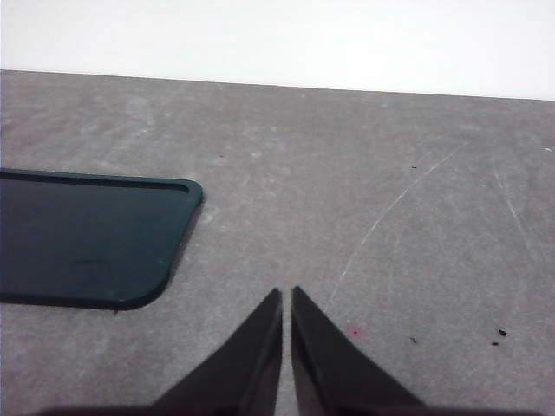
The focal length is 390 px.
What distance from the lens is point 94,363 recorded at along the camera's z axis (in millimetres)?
229

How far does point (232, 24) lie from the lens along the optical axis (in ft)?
2.123

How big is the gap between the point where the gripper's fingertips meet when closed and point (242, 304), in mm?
157

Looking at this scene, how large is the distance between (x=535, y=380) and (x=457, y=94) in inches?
22.57

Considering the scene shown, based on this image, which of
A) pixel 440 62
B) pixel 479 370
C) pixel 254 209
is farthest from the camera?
pixel 440 62

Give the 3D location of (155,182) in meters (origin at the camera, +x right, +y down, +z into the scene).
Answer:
(-0.128, -0.024, 0.388)

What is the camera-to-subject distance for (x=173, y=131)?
1.676ft

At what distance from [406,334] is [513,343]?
0.228 ft

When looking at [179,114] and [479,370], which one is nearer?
[479,370]

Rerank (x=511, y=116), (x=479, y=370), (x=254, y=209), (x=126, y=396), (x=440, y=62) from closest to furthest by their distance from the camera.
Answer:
1. (x=126, y=396)
2. (x=479, y=370)
3. (x=254, y=209)
4. (x=511, y=116)
5. (x=440, y=62)

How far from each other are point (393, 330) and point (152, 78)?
618 millimetres

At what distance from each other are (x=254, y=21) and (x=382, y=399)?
67.0 centimetres

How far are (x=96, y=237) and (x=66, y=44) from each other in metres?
0.517

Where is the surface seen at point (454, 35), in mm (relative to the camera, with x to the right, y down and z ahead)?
(278, -281, 641)

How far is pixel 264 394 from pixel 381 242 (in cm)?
26.7

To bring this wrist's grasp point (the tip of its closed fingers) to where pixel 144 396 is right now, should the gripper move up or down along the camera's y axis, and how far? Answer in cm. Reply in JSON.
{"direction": "down", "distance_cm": 7.4}

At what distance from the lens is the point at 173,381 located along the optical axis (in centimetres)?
22.2

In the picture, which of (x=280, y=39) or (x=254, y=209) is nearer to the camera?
(x=254, y=209)

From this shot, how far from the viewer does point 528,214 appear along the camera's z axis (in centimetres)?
38.5

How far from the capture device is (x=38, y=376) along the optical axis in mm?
221

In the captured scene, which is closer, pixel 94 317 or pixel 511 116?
pixel 94 317

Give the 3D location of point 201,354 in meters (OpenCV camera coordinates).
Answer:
(-0.050, 0.090, 0.238)

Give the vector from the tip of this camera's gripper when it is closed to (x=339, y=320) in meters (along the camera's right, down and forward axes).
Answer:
(0.036, 0.047, 0.141)

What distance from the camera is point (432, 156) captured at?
485 mm

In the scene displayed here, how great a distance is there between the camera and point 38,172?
1.303 ft

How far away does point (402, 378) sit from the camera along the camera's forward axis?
0.757 ft

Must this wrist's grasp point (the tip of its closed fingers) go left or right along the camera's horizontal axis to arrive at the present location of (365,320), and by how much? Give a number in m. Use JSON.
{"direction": "right", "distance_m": 0.054}
